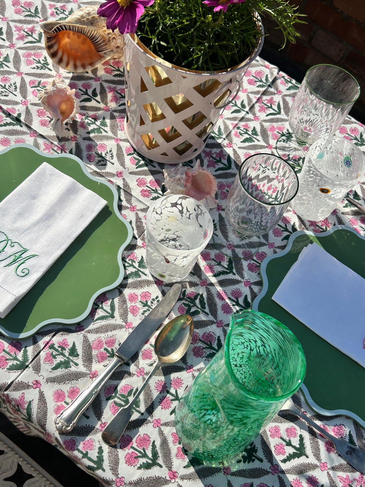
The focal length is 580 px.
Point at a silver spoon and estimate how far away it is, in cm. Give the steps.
Pixel: (165, 354)
Endpoints: (106, 443), (189, 315)
Span in the image = √((189 − 106)² + (443 − 315)²) = 153 px
True span ≈ 19.6 cm
Distance from the camera = focal length × true span / span in the image = 580 × 19.6 / 153 = 74.3 cm
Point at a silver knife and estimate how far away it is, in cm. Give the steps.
Pixel: (119, 358)
Endpoints: (57, 430), (180, 285)
Span in the image = √((180 − 57)² + (430 − 285)²) = 190 px
True span ≈ 23.8 cm
Distance from the camera = focal length × true span / span in the image = 580 × 23.8 / 190 = 72.7 cm
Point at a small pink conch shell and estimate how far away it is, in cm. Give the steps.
Pixel: (59, 105)
Endpoints: (54, 79), (65, 134)
Span in the image = √((65 − 54)² + (134 − 79)²) = 56 px
True span ≈ 8.5 cm
Distance from the camera = focal length × true span / span in the image = 580 × 8.5 / 56 = 88.0 cm
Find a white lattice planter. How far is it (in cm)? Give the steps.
Pixel: (175, 102)
Endpoints: (125, 127), (263, 43)
Span in the image = √((263 − 125)² + (127 − 43)²) = 162 px
True span ≈ 22.2 cm
Distance from the camera = focal length × true span / span in the image = 580 × 22.2 / 162 = 79.5 cm
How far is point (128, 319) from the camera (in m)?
0.764
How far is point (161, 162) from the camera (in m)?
0.893
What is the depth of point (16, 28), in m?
0.980
